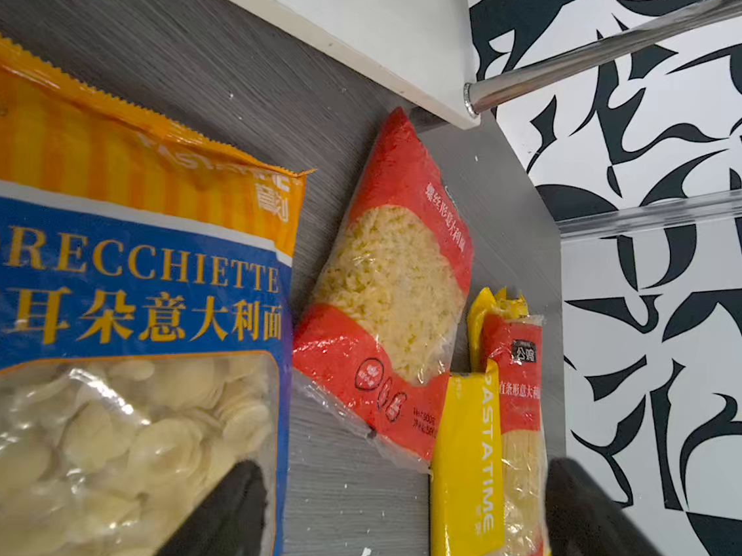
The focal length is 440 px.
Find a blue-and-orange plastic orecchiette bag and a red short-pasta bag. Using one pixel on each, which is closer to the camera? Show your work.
Blue-and-orange plastic orecchiette bag: pixel (25, 341), depth ≈ 12.5 cm
Red short-pasta bag: pixel (374, 338), depth ≈ 28.6 cm
Depths: 12.5 < 28.6
Closer to the camera: blue-and-orange plastic orecchiette bag
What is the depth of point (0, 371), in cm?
11.9
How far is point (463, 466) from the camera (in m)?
0.386
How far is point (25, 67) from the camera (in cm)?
14.8
